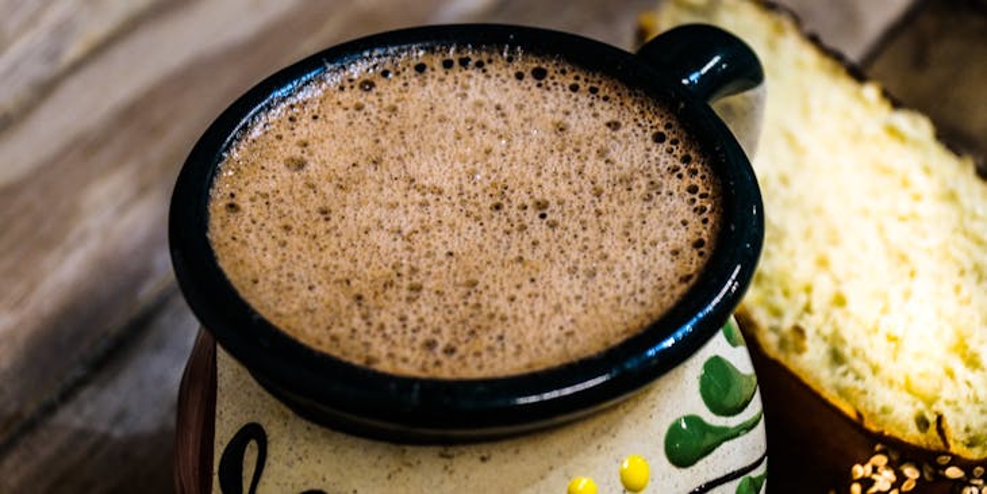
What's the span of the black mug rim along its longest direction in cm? 7.8cm end to end.
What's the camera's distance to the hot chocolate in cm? Maybe 24.2cm.
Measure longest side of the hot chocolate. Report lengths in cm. I'd guess 7.5cm.
